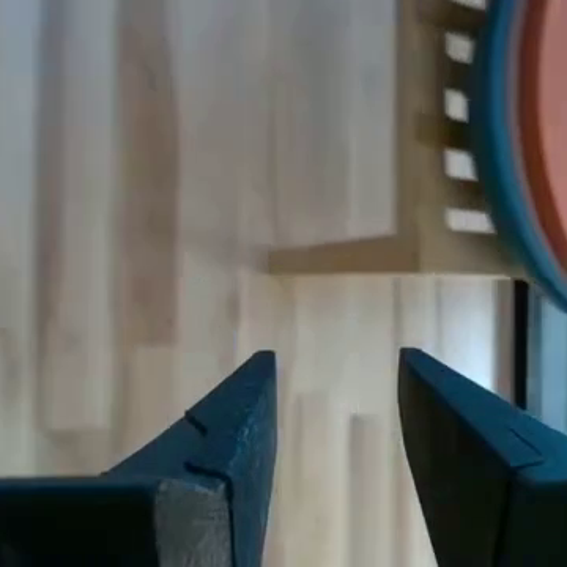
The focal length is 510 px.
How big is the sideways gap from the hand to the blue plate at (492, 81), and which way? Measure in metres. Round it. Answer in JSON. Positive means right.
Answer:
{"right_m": 0.06}
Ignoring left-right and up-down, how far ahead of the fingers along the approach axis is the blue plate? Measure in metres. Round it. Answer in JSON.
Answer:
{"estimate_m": 0.11}
